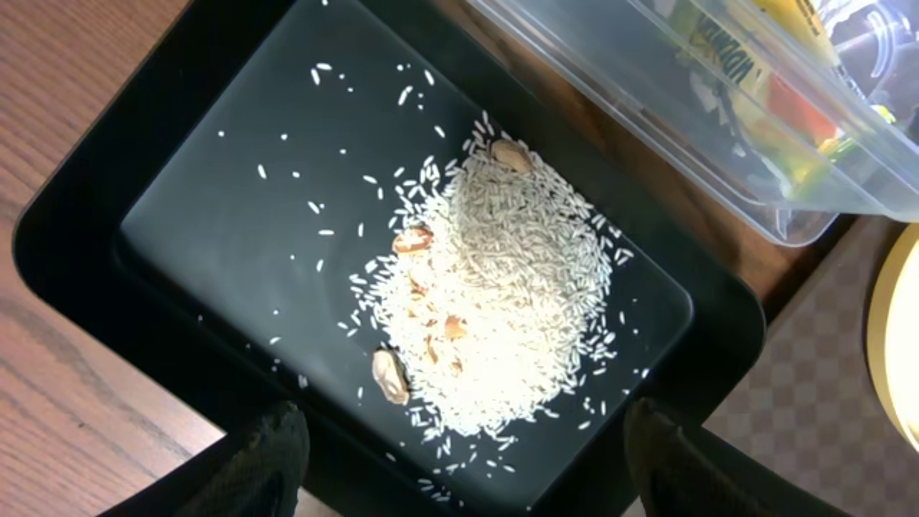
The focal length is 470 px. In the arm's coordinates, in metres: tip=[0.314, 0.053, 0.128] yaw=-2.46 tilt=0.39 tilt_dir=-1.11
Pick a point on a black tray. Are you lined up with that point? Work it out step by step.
Black tray: at (135, 285)
Going straight down, the gripper lands at: (437, 307)
Offset right in the picture ≈ -0.142 m
Offset up in the picture ≈ 0.011 m
Picture right, in the arm's axes = (cos(yaw), sin(yaw)) = (cos(-2.46), sin(-2.46)) = (-0.777, -0.630)
Picture up, in the arm's axes = (-sin(yaw), cos(yaw)) = (0.630, -0.777)
Move = offset right × picture right + offset up × picture up = -0.142 × (-0.777, -0.630) + 0.011 × (0.630, -0.777) = (0.117, 0.081) m
New position = tip + move = (0.314, 0.053) + (0.117, 0.081) = (0.431, 0.134) m
Distance to move = √(0.117² + 0.081²) = 0.142 m
Lined up (within 0.02 m)? 0.142 ≥ 0.02, so no
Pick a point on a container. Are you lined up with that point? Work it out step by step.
Container: at (767, 108)
Going straight down, the gripper lands at: (437, 307)
Offset right in the picture ≈ 0.122 m
Offset up in the picture ≈ 0.084 m
Picture right, in the arm's axes = (cos(yaw), sin(yaw)) = (cos(-2.46), sin(-2.46)) = (-0.777, -0.630)
Picture up, in the arm's axes = (-sin(yaw), cos(yaw)) = (0.630, -0.777)
Move = offset right × picture right + offset up × picture up = 0.122 × (-0.777, -0.630) + 0.084 × (0.630, -0.777) = (-0.042, -0.142) m
New position = tip + move = (0.314, 0.053) + (-0.042, -0.142) = (0.272, -0.089) m
Distance to move = √((-0.042)² + (-0.142)²) = 0.148 m
Lined up (within 0.02 m)? 0.148 ≥ 0.02, so no
